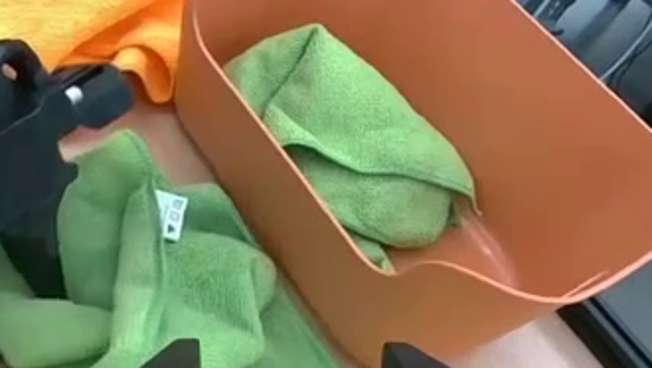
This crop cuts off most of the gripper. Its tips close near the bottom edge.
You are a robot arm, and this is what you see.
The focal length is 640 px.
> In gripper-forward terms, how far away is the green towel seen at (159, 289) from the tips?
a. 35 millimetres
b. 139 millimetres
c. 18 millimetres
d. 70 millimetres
b
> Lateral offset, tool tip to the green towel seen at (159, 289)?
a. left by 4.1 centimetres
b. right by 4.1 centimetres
a
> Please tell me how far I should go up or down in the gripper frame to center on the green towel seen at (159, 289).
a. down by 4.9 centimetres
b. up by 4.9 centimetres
a
